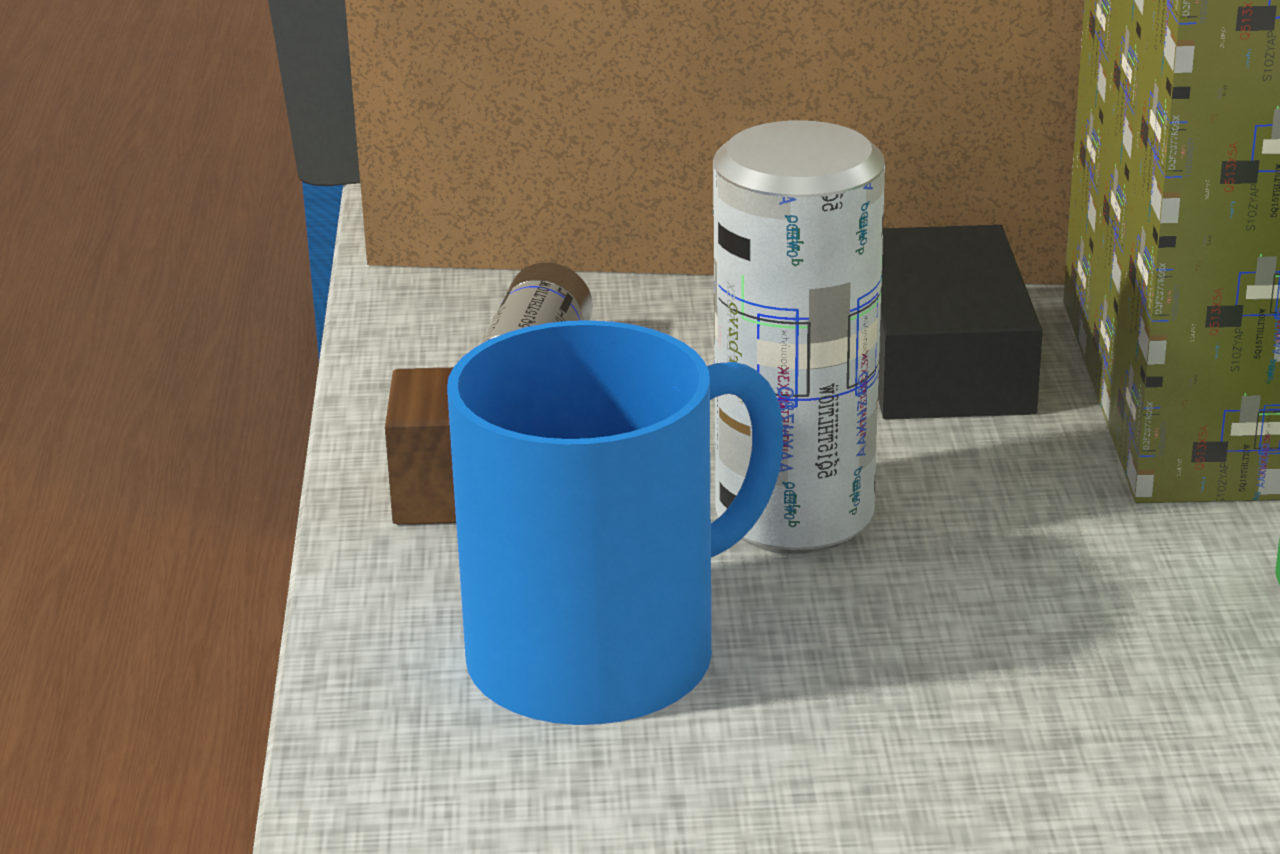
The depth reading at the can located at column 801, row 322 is 76 centimeters.
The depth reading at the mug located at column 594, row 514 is 69 centimeters.
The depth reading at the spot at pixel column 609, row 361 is 75 centimeters.
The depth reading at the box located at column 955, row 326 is 87 centimeters.
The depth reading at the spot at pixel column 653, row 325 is 95 centimeters.
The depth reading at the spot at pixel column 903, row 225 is 97 centimeters.
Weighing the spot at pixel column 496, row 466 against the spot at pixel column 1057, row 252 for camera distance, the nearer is the spot at pixel column 496, row 466.
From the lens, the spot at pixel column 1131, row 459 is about 83 centimeters away.
